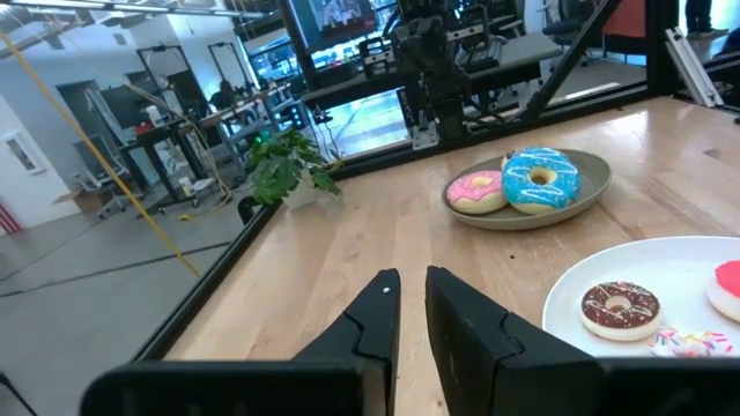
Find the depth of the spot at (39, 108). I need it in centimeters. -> 413.4 cm
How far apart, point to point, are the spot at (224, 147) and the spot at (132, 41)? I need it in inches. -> 58.1 in
